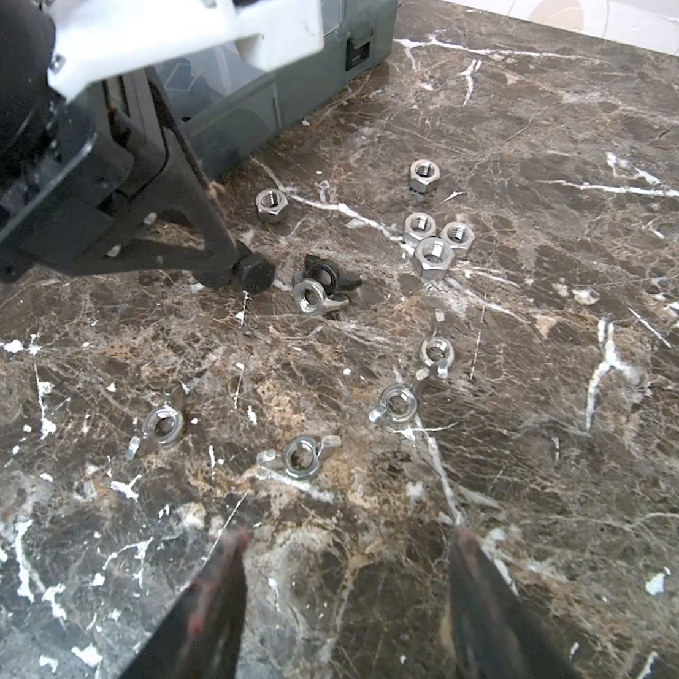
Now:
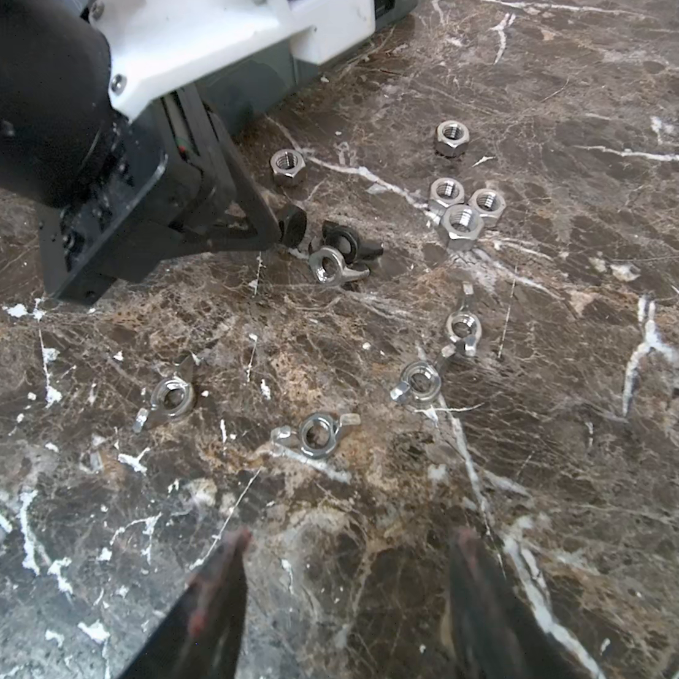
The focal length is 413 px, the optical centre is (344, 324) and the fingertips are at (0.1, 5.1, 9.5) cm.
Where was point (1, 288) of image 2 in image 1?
out of view
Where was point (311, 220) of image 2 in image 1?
[294, 254]
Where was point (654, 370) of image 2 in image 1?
[614, 386]
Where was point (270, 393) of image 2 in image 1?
[256, 419]
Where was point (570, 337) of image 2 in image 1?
[536, 358]
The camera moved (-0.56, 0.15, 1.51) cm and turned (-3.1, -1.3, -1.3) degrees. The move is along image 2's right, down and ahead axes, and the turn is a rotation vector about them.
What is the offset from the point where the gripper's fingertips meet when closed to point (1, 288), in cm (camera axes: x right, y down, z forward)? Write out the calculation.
Match in image 1: out of view, so can't triangulate
Depth by eye ≈ 23.5 cm
Right of the camera ≈ -19.6 cm
Down from the camera ≈ -1.9 cm
Offset = (right, down, depth) − fingertips = (-19.6, -1.9, 23.5) − (0.1, 5.1, 9.5) = (-19.7, -7.0, 14.0) cm
Would closing now pinch that exact spot? no
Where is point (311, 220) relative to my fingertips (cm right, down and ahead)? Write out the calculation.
Match in image 1: (294, 254)
Lens distortion: small, but non-square pixels can throw off triangulation
Depth by eye ≈ 25.8 cm
Right of the camera ≈ -2.1 cm
Down from the camera ≈ -6.1 cm
Offset = (right, down, depth) − fingertips = (-2.1, -6.1, 25.8) − (0.1, 5.1, 9.5) = (-2.2, -11.2, 16.3) cm
Would closing now pinch that exact spot? no
